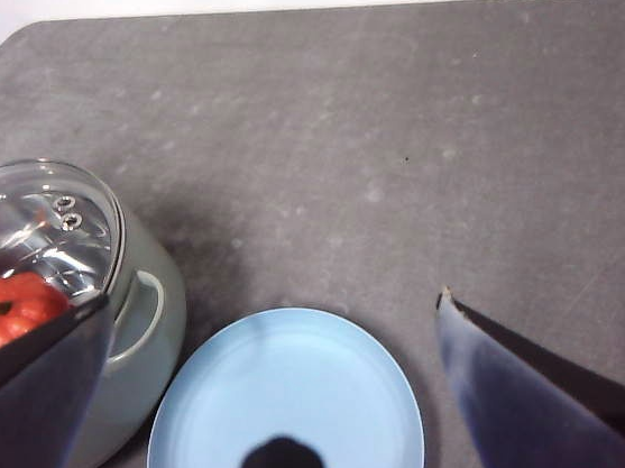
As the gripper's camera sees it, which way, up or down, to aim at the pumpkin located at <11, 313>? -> Down
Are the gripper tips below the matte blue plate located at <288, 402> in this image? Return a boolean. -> False
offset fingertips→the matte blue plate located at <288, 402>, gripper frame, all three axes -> Right by 0.4 inches, down by 8.1 inches and forward by 7.6 inches
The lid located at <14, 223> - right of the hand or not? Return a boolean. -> False
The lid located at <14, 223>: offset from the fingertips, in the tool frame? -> Left by 9.1 inches, down by 4.0 inches and forward by 11.8 inches
